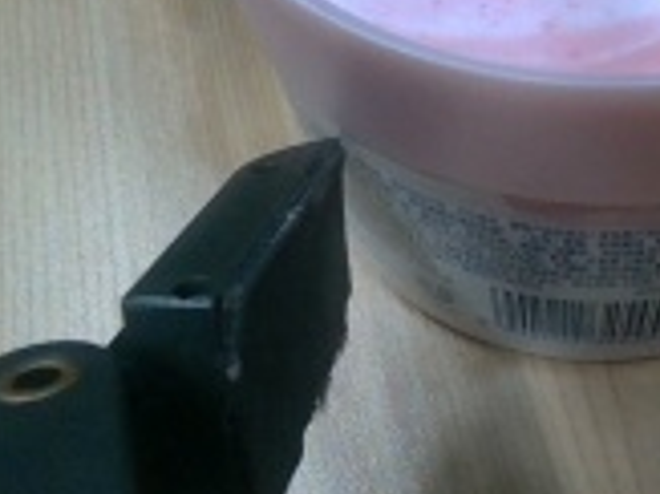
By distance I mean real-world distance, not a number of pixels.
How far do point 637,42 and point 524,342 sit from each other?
0.06 metres

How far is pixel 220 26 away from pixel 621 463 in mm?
110

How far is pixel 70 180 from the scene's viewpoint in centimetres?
16.6

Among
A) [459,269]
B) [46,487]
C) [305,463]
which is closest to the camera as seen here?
[46,487]

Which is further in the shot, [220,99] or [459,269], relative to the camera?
[220,99]

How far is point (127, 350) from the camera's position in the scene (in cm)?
7.0

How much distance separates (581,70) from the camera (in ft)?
0.24

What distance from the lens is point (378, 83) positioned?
8.5 centimetres

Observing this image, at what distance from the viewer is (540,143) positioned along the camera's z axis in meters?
0.08

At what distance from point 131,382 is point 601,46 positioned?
4.7cm

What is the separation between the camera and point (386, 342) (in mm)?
138

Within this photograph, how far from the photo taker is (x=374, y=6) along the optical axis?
81mm

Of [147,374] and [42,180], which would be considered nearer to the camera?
[147,374]

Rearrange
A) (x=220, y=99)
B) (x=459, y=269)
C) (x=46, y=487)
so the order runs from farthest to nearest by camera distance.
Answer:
1. (x=220, y=99)
2. (x=459, y=269)
3. (x=46, y=487)

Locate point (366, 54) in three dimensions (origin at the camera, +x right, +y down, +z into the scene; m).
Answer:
(0.004, -0.018, 0.082)

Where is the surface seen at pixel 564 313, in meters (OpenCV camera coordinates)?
(0.031, 0.009, 0.113)

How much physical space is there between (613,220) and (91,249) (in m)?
0.10

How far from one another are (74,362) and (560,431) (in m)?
0.08

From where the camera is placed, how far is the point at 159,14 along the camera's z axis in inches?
7.09

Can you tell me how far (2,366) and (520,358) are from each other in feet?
0.26

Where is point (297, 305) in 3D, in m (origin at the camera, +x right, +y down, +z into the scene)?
(-0.002, 0.005, 0.081)

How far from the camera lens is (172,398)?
0.07 m

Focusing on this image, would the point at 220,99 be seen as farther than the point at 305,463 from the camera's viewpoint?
Yes
